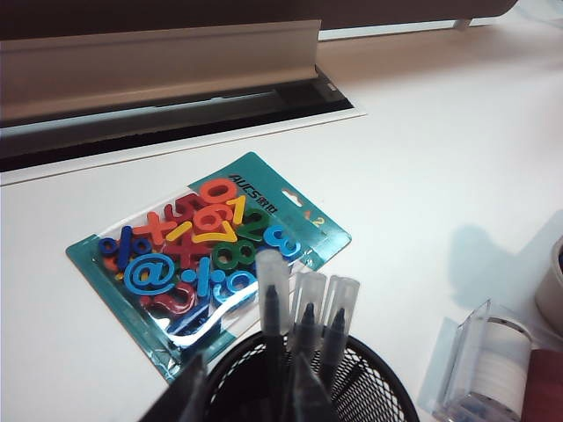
The horizontal offset in the image from the tool tip to the pen container near (368, 391) is 4.5 cm right.
The along-axis distance from the fingertips to the pen container near (368, 391) works out to 5.5 cm.
For the arm to point straight at the pen container near (368, 391), its up/down shift in the gripper's own frame is 8.0 cm down.
